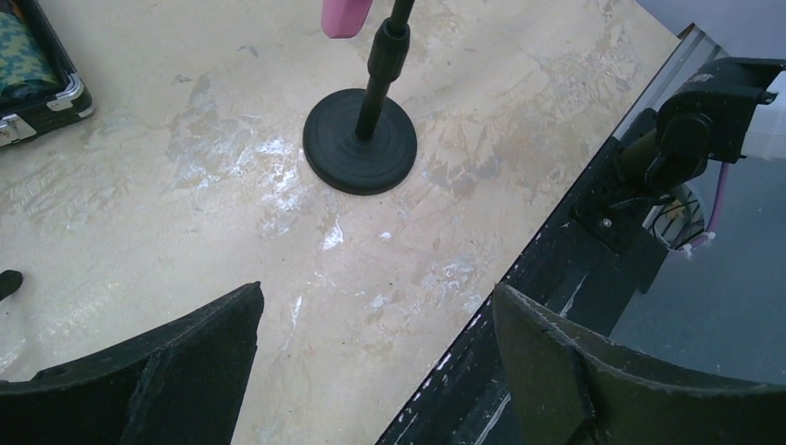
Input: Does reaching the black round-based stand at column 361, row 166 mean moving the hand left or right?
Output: left
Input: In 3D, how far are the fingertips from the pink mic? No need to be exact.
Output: 13 cm
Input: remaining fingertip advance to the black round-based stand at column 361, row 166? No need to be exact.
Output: 20 cm
